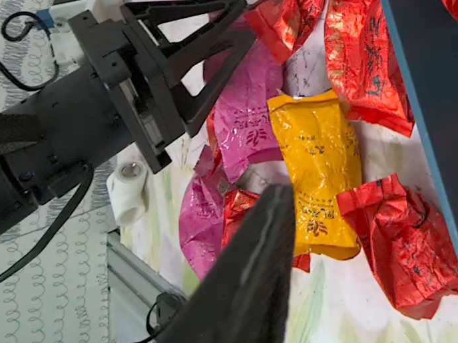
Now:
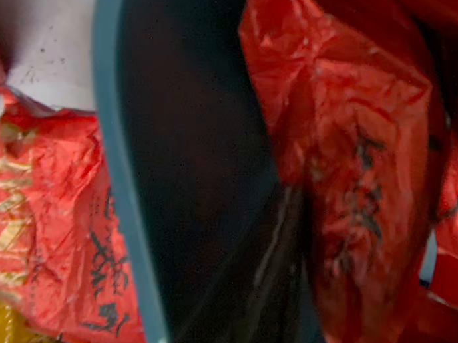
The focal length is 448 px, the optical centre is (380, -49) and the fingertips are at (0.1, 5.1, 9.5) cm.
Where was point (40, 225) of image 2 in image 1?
[347, 48]
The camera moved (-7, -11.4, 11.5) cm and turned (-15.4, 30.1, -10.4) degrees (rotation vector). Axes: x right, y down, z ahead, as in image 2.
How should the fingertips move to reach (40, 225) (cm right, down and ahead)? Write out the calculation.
Same point in image 1: (347, 48)
Lens distortion: small
Without the rotation = (347, 48) rotated by (15.4, -30.1, 10.4) degrees = (68, -103)
Disparity in y = -103 − 225 = -328 px
Pixels from centre = -103 − (-49) = -54 px
Depth = (focal length × move down − pixels from centre × move ahead) / disparity = (448 × (-11.4) − (-54) × 11.5) / (-328) = (-5107.2 − (-621)) / (-328) = -4486.2 / (-328) = 13.7 cm
Right of the camera ≈ -10.4 cm
Down from the camera ≈ 7.8 cm
From the fingertips = (right, down, depth) − fingertips = (-10.4, 7.8, 13.7) − (0.1, 5.1, 9.5) = (-10.5, 2.7, 4.2) cm
Between the fingers? no
